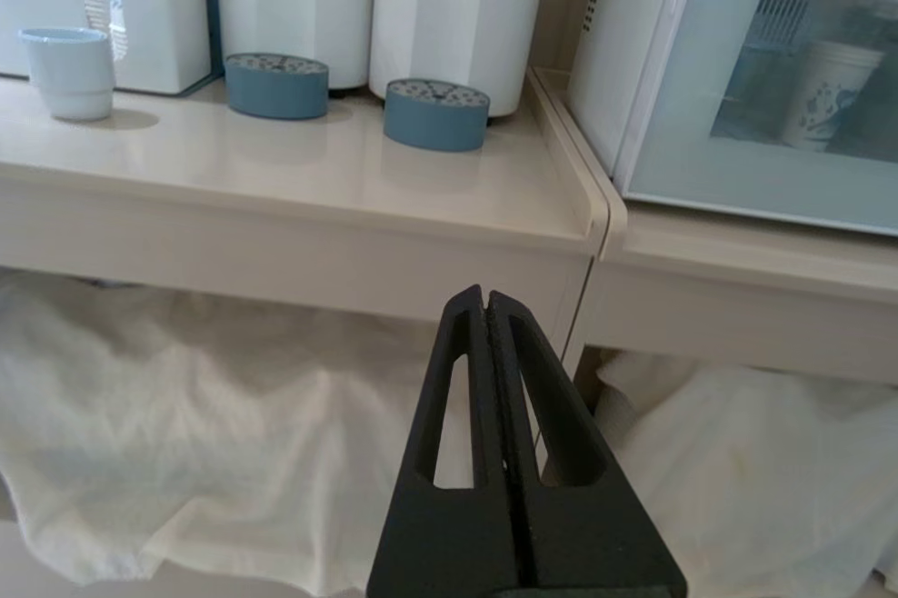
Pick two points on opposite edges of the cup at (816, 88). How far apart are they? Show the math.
True size ~ 6.3 cm
Endpoints: (798, 78), (849, 107)
Size in the image = sqrt((849 - 798)**2 + (107 - 78)**2) = 59 px
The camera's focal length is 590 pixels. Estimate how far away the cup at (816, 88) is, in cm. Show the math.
Distance = focal length * true size / size in the image = 590 * 6.3 / 59 = 63.0 cm
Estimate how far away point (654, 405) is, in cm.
75.5
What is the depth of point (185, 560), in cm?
75.9
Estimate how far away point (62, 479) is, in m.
0.78
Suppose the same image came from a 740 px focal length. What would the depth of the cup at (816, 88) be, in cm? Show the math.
Distance = focal length * true size / size in the image = 740 * 6.3 / 59 = 79.0 cm
